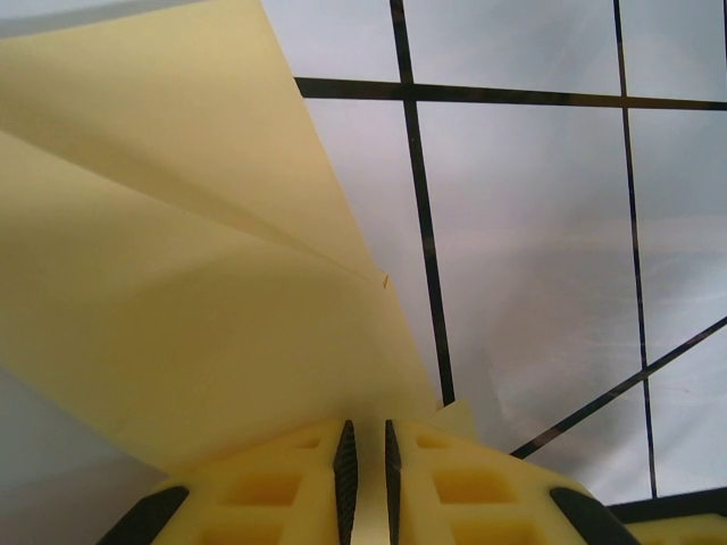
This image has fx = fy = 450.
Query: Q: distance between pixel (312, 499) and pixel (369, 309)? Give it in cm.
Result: Estimated: 4.4 centimetres.
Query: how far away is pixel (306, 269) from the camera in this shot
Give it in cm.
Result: The camera is 8.9 centimetres from pixel (306, 269).
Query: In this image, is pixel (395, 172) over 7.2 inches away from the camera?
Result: No
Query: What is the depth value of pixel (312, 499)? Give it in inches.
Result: Estimated at 2.4 inches.
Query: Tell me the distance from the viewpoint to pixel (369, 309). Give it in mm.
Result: The depth is 98 millimetres.
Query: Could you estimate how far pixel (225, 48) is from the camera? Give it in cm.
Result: 8.0 centimetres.
